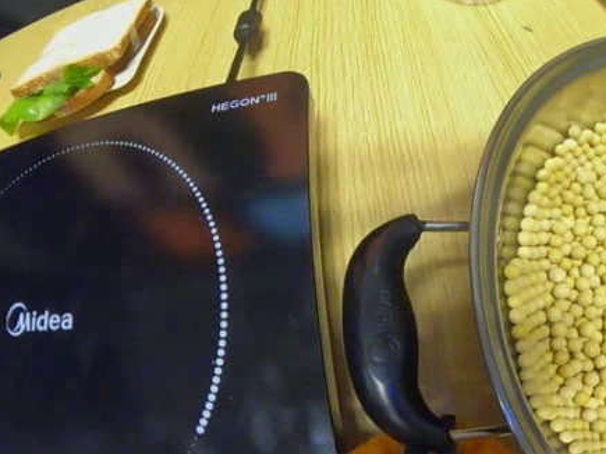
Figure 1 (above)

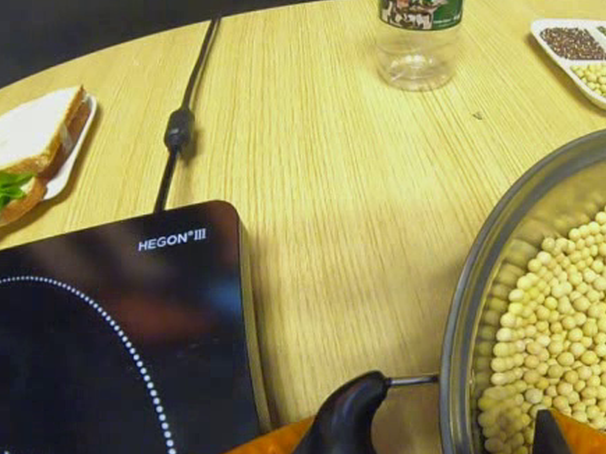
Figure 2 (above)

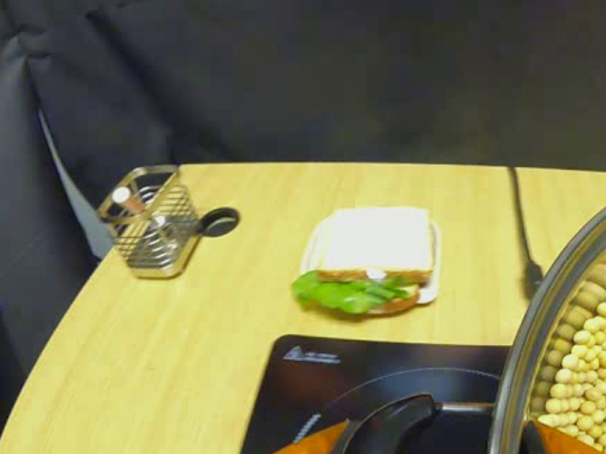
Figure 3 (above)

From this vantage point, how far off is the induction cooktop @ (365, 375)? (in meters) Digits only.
0.310
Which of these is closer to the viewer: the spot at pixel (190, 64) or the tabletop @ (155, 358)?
tabletop @ (155, 358)
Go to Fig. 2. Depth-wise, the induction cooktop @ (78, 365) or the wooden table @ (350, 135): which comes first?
induction cooktop
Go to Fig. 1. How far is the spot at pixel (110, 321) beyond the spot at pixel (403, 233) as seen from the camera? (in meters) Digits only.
0.028
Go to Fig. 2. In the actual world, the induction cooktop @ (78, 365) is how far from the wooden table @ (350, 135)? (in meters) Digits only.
0.226
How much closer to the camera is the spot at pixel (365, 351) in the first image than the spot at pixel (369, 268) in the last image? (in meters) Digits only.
0.281
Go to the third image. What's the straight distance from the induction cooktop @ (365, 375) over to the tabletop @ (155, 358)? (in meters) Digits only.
0.209
